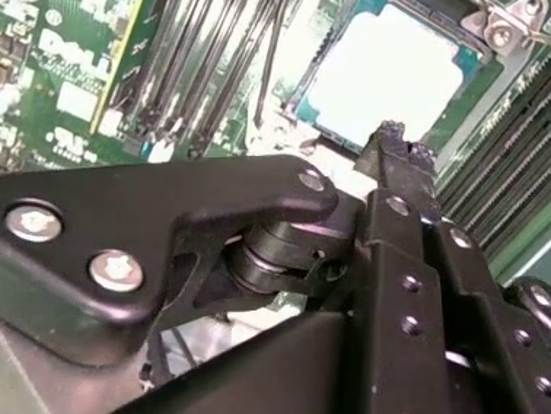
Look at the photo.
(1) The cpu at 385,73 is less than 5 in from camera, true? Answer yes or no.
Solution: No
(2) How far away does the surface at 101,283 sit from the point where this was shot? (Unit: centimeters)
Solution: 7.0 cm
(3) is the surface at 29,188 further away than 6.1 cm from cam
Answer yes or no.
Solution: Yes
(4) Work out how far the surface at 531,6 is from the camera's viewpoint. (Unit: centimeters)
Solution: 17.9 cm
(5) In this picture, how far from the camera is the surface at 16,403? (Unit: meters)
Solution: 0.071 m
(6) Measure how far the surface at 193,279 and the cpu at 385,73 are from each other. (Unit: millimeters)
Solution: 119 mm
